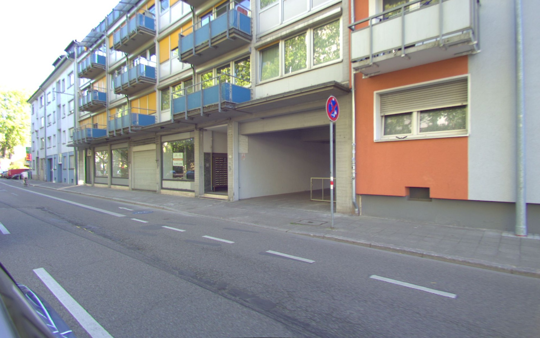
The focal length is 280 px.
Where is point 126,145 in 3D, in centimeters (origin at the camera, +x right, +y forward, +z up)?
(-986, 1993, 154)

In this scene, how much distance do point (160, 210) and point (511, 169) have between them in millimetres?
10948

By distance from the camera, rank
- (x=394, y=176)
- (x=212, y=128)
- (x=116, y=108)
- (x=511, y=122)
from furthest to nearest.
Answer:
(x=116, y=108), (x=212, y=128), (x=394, y=176), (x=511, y=122)

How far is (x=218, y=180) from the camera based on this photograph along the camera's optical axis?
14.4 meters

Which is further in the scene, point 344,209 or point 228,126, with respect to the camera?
point 228,126

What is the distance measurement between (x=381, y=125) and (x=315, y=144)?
30.0 feet

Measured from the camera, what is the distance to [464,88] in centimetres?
662

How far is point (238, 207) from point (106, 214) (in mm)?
4736

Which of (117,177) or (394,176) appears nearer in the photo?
(394,176)

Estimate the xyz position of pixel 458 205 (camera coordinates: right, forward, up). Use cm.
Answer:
(454, 660, -86)

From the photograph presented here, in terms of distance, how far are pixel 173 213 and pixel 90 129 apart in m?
15.3

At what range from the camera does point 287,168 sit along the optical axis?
591 inches

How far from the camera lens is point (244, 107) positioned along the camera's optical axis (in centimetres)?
1024

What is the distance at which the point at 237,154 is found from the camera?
39.7 ft

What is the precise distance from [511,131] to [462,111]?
1134 millimetres

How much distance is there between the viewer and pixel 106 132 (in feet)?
71.7

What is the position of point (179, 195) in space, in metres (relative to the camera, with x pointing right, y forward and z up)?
(-4.66, 15.05, -1.44)

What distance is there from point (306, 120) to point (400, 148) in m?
3.65

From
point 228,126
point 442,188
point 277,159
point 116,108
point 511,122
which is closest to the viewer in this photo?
point 511,122

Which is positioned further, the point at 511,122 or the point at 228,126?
the point at 228,126

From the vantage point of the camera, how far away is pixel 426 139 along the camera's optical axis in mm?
6876

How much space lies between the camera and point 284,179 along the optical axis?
1476 centimetres

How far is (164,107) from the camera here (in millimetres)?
16173
